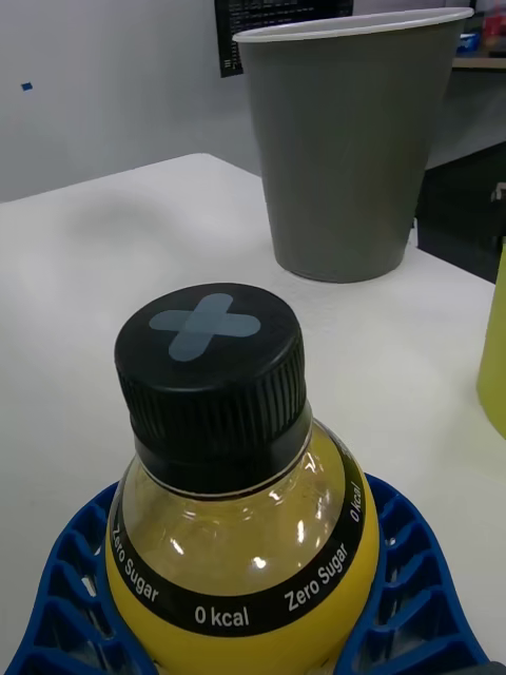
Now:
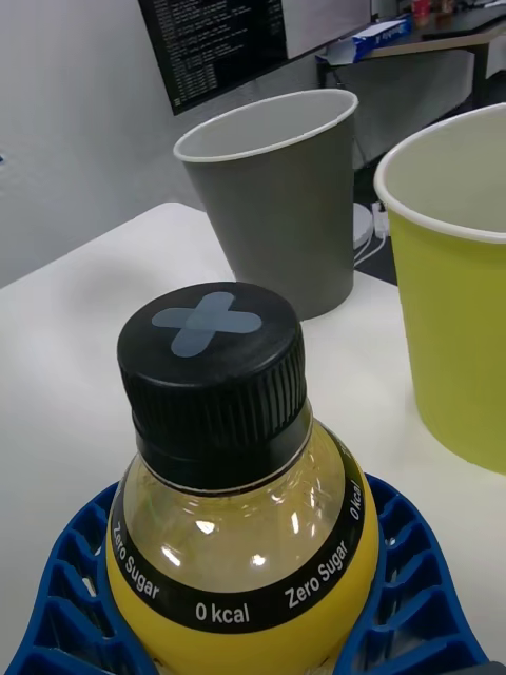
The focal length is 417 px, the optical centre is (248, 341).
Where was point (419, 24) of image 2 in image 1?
[487, 43]
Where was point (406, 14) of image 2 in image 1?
[474, 32]
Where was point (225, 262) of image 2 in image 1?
[254, 217]
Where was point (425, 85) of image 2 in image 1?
[475, 114]
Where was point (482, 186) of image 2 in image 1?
out of view
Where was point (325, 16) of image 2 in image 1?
[394, 13]
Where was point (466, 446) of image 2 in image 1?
out of view
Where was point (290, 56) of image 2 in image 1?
hidden
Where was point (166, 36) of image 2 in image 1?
out of view
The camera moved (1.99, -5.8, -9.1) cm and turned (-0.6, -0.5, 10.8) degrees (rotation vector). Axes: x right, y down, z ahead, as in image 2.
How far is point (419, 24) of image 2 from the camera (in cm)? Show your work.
Match in image 1: (487, 43)
Lens distortion: too large to triangulate
Estimated depth ≈ 187.7 cm
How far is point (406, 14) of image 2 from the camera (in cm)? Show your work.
Match in image 1: (474, 32)
Lens distortion: too large to triangulate
Estimated depth ≈ 210.3 cm
